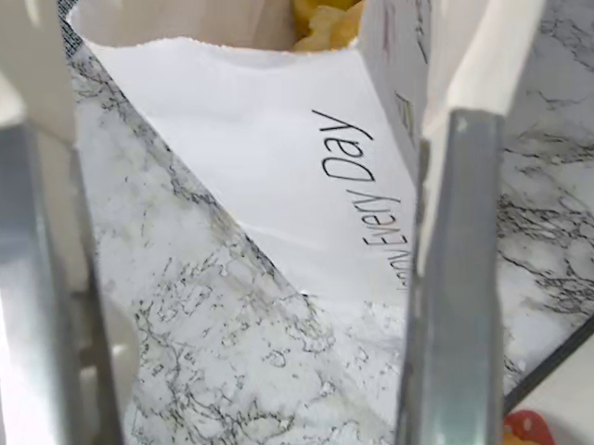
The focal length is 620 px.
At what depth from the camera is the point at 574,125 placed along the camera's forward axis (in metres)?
0.416

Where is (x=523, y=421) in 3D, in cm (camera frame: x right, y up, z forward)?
(11.9, -9.4, 35.8)

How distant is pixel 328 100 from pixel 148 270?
326 mm

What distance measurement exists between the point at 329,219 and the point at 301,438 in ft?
0.569

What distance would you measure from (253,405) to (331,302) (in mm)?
79

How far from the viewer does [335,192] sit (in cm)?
25.7

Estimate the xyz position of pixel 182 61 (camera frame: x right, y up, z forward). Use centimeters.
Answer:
(-3.7, 4.9, 19.4)

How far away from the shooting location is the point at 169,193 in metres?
0.509

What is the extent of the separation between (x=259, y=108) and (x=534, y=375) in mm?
230

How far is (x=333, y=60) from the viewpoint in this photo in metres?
0.174

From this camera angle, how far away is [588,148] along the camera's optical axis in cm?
40.7

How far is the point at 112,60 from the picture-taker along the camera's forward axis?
0.206m

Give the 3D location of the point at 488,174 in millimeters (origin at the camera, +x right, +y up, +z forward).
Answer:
(20, 5, 66)

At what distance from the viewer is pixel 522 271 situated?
395mm

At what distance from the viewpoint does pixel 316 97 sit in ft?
0.641

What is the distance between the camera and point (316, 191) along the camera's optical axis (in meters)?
0.261
